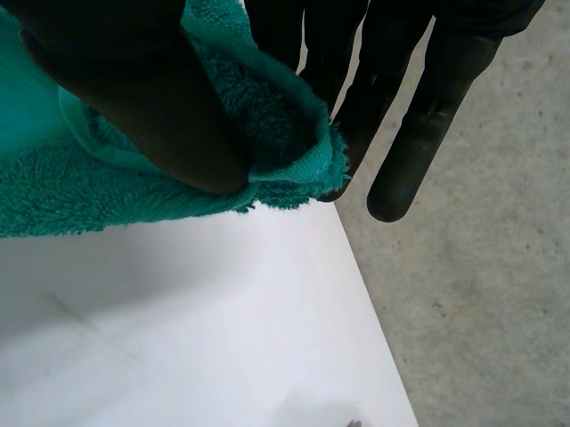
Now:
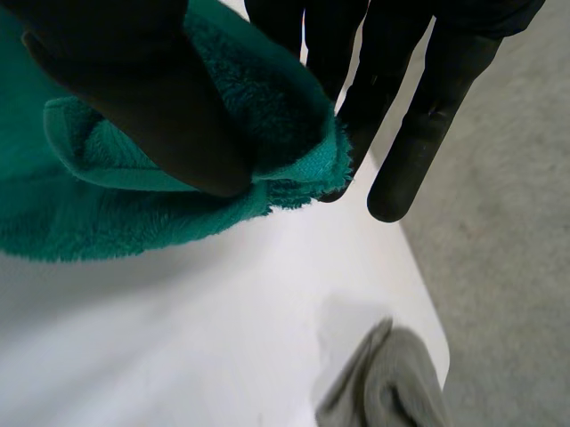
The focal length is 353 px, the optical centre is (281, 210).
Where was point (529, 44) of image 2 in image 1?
[499, 120]
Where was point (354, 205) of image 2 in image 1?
[319, 281]
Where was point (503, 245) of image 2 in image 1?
[480, 327]
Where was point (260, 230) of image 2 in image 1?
[200, 325]
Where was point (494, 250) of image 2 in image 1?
[471, 332]
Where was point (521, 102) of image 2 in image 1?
[494, 177]
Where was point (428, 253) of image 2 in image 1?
[400, 332]
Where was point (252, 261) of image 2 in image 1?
[185, 370]
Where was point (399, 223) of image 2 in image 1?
[369, 296]
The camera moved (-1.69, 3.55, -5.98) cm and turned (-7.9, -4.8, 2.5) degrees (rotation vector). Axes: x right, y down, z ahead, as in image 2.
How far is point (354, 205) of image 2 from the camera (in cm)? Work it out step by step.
Match in image 1: (319, 281)
Lens distortion: small
Without the rotation = (319, 281) rotated by (7.9, 4.8, -2.5) degrees = (350, 230)
Shift in y = 230 - 205 = 25 px
Pixels from centre = 230 - 210 = 20 px
Depth = (focal length · move down - pixels from centre · move ahead) / shift = (353 · 3.55 - 20 · (-5.98)) / 25 = (1253.15 - (-119.6)) / 25 = 1372.75 / 25 = 54.9 cm
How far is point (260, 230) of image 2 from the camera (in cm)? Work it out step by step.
Match in image 1: (200, 325)
Lens distortion: small
Without the rotation = (200, 325) rotated by (7.9, 4.8, -2.5) degrees = (237, 274)
Shift in y = 274 - 230 = 44 px
Pixels from centre = 274 - 210 = 64 px
Depth = (focal length · move down - pixels from centre · move ahead) / shift = (353 · 3.55 - 64 · (-5.98)) / 44 = (1253.15 - (-382.72)) / 44 = 1635.87 / 44 = 37.2 cm
